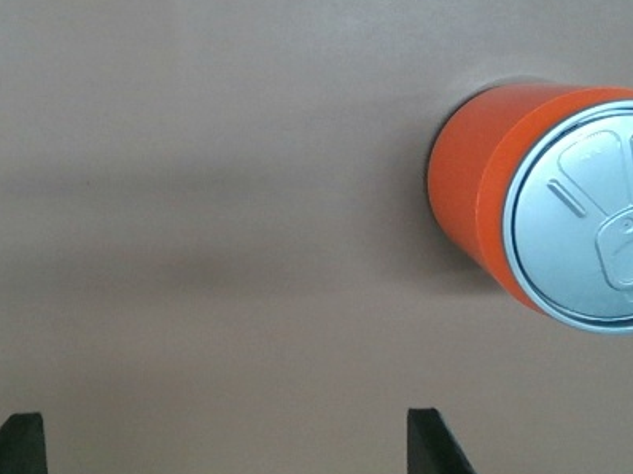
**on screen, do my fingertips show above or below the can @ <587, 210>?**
below

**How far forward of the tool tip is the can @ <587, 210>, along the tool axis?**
approx. 0.260 meters

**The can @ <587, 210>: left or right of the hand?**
right

